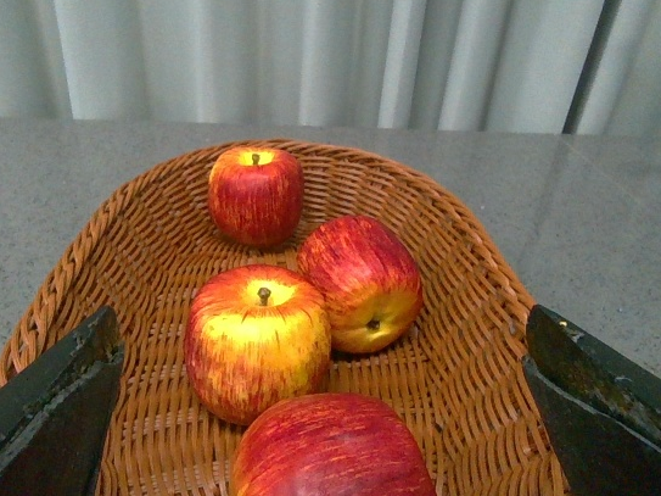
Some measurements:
**Question:** Vertically, in the tool's frame, how far is it from the tool tip's line to the red apple at (335, 444) (centimeters)?
**Answer:** down by 7.4

**Question:** Moving forward 40 cm along where it's aimed, does the hand stay short of the brown woven basket at (151, 246)? (yes/no)
**Answer:** No

**Question:** Lateral offset, tool tip to the red apple at (335, 444) (centimeters)?
**Answer:** right by 1.2

**Question:** Does the TCP fall short of the red apple at (335, 444) after 0.82 cm along its heading? (yes/no)
**Answer:** Yes

**Question:** The brown woven basket at (151, 246), relative to the gripper: left side or right side?
**Answer:** left

